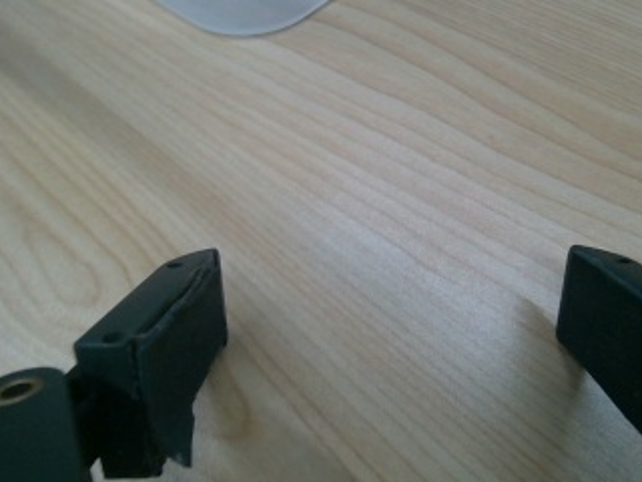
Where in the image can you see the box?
[241, 9]

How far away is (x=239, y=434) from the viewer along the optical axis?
9.4cm

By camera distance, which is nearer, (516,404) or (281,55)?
(516,404)

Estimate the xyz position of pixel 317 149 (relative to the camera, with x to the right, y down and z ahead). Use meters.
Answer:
(-0.001, -0.027, 0.130)

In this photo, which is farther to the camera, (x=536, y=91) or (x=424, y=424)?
(x=536, y=91)

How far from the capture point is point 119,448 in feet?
0.21

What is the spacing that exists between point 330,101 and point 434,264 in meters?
0.06

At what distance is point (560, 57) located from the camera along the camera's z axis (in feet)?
0.47

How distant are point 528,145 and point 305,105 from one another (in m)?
0.07

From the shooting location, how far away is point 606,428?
0.09 m

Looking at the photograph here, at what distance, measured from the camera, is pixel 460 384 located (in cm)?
9.5

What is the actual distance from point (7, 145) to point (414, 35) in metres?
0.14

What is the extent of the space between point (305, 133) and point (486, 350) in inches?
3.16

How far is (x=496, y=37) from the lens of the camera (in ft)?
0.49

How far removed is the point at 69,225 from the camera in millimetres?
123

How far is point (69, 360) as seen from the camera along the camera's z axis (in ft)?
0.34

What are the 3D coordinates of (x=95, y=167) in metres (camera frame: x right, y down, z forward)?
(-0.065, -0.021, 0.132)

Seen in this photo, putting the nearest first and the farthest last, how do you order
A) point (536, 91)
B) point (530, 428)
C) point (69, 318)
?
point (530, 428), point (69, 318), point (536, 91)
